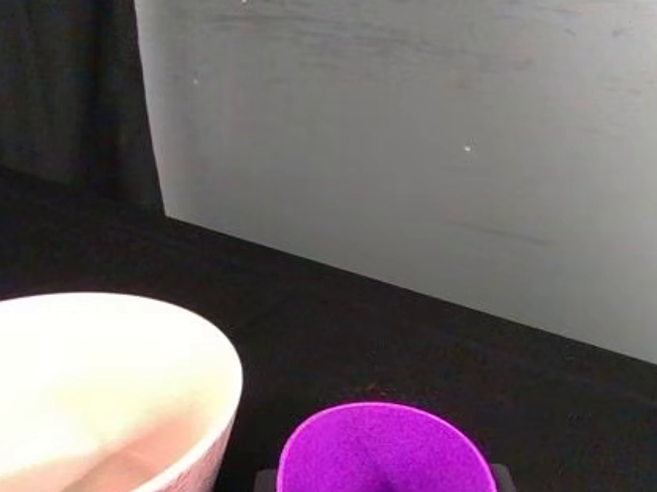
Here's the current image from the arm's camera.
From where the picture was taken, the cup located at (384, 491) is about 16 cm away.
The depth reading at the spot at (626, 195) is 63 cm.
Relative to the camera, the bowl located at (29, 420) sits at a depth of 25 cm.
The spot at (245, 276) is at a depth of 45 cm.
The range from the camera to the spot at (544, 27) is 62 cm.
